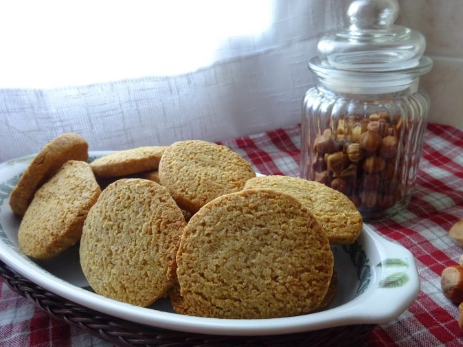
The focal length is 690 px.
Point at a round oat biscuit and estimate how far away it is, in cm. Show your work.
Pixel: (253, 258)
Edge pixels: (178, 266), (330, 250)
Size in the image = √((330 - 178)² + (266 - 250)²) = 153 px
Actual size ≈ 6.8 cm
Depth = focal length × actual size / size in the image = 690 × 6.8 / 153 = 30.7 cm
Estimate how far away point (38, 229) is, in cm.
35.2
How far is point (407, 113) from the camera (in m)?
0.441
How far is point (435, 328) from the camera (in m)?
0.353
